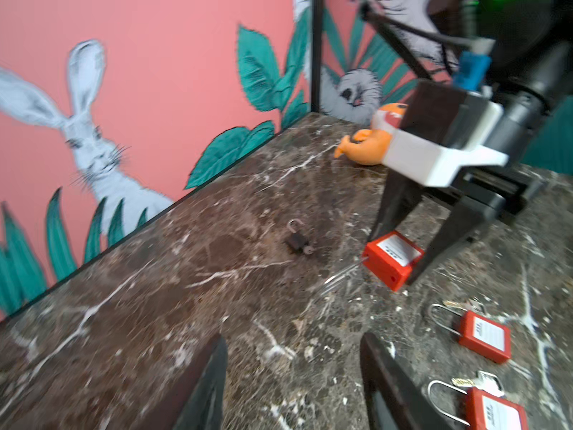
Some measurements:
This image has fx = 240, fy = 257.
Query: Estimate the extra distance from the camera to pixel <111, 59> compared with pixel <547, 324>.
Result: Roughly 6.4 cm.
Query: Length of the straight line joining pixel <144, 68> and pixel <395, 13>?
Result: Roughly 60.9 cm.
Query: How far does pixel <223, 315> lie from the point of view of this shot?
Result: Close to 34.6 cm.
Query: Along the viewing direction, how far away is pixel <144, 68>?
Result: Looks like 41.8 cm.
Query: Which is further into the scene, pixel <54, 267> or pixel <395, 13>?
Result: That would be pixel <395, 13>.
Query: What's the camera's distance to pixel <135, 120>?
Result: Approximately 43.4 cm.
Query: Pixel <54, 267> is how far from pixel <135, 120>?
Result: Roughly 27.0 cm in a straight line.
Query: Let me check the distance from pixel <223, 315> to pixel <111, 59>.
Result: Roughly 40.8 cm.
